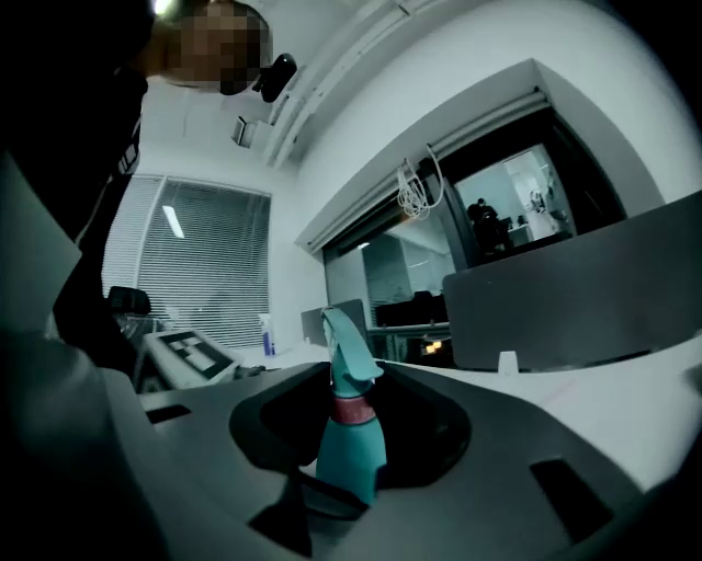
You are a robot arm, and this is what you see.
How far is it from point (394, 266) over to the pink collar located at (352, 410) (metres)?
1.46m
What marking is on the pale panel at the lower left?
It has a blocky black-and-white square pattern, like a printed marker.
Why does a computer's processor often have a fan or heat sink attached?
It carries heat away so the processor doesn't overheat.
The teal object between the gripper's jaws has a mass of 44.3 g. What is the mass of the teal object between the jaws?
44.3 g
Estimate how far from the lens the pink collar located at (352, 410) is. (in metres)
0.08m
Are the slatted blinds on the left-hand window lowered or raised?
Lowered
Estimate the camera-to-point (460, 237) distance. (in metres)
0.67m
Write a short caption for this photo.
Gripper view of a teal object in an office
